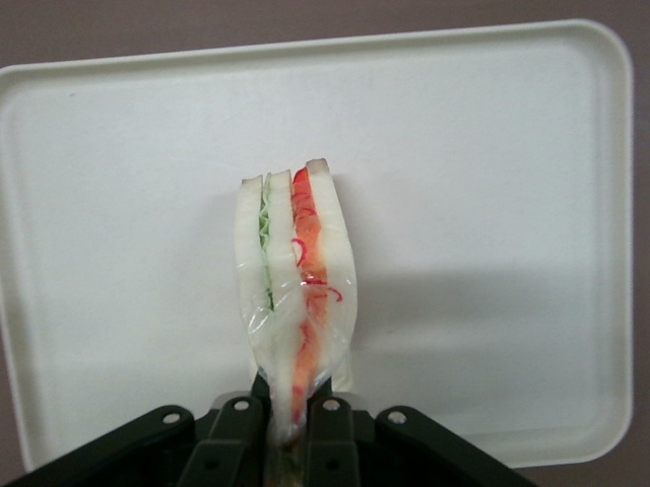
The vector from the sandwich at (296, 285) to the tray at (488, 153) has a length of 15.2 cm.
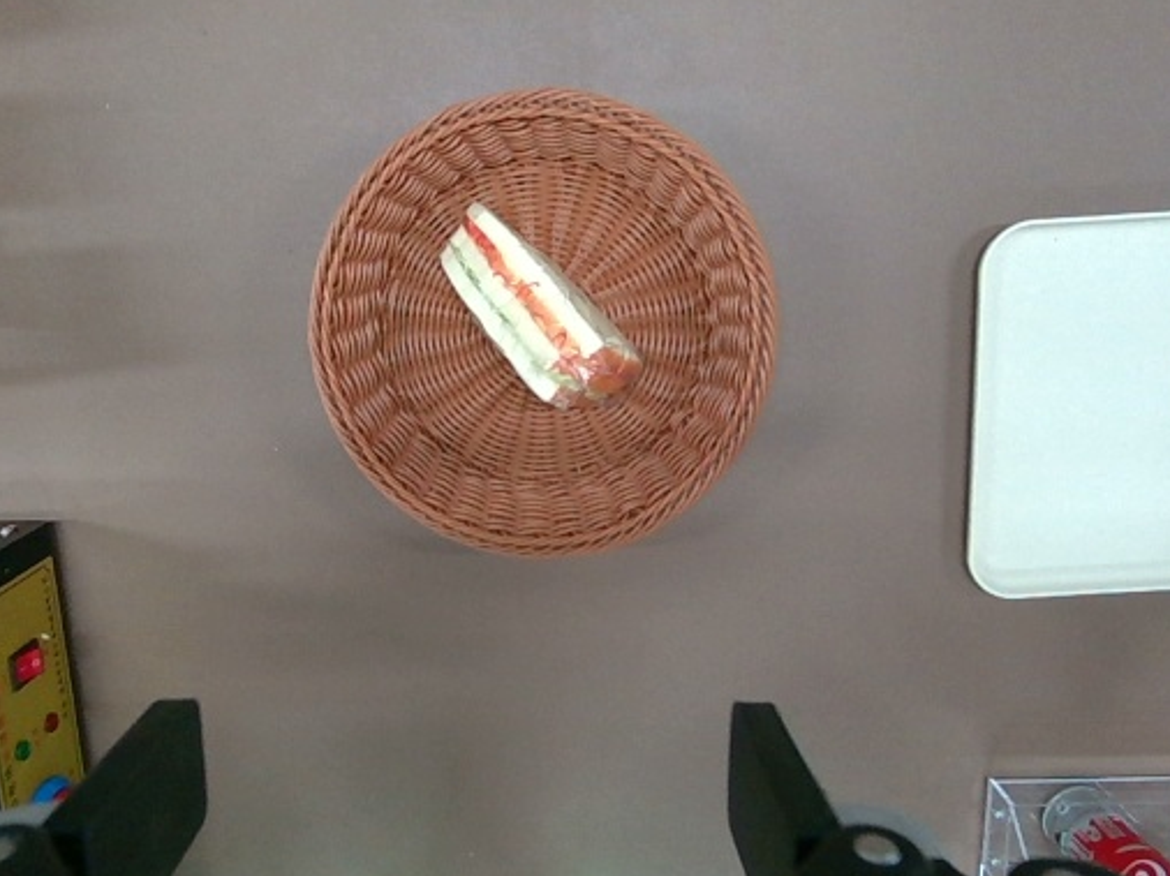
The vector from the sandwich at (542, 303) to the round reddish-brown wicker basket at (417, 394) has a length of 14.5 cm.
